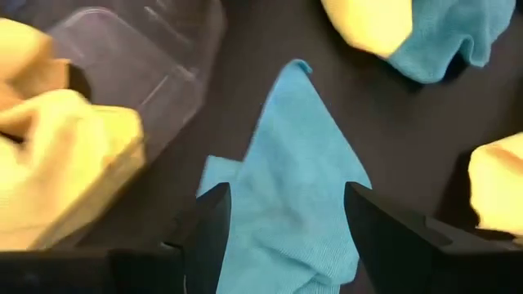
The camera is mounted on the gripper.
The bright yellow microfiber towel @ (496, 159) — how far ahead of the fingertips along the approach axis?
Approximately 15.6 cm
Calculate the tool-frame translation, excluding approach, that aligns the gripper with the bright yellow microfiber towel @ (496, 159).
23.2 cm right, 5.1 cm down
